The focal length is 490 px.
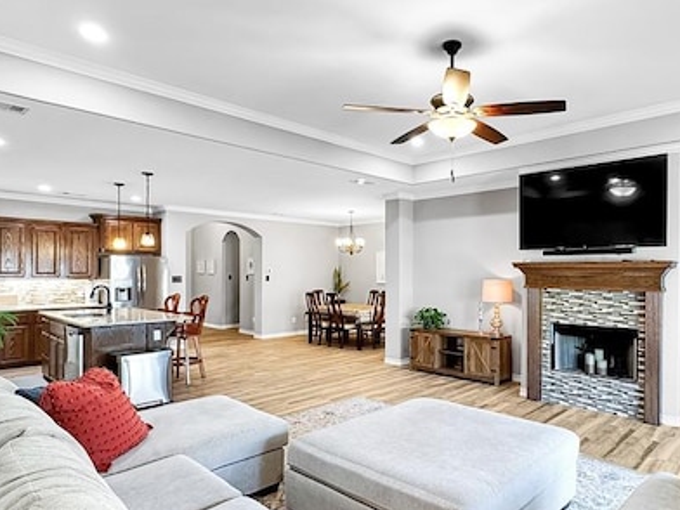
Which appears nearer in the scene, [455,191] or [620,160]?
[620,160]

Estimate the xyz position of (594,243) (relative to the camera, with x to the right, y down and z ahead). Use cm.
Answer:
(256, -11, 463)

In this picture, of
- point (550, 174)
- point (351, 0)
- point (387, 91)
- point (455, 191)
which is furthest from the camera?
point (455, 191)

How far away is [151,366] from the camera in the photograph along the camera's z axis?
5225 mm

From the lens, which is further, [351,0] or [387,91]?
[387,91]

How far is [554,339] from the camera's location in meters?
5.05

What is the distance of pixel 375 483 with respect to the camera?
216 centimetres

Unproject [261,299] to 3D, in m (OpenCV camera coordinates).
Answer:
(-1.53, 0.94, 10.32)

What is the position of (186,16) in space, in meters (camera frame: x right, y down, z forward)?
(-0.81, -1.31, 2.97)

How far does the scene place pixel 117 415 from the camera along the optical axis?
8.34ft

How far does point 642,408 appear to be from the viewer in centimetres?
421

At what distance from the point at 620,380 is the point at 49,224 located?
8415 mm

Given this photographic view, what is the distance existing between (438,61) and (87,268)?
7.35 meters

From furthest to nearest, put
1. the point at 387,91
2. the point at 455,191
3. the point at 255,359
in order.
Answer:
the point at 255,359 > the point at 455,191 > the point at 387,91

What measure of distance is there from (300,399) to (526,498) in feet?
11.0

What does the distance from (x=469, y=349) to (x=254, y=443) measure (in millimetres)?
3762

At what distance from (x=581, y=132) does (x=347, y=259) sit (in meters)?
7.31

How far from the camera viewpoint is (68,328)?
5.42m

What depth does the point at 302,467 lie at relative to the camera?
2546 mm

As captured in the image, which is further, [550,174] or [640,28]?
[550,174]

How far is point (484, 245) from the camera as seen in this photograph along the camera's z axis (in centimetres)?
629

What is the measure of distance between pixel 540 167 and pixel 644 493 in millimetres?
3790

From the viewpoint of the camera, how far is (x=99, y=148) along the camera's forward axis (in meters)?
5.06
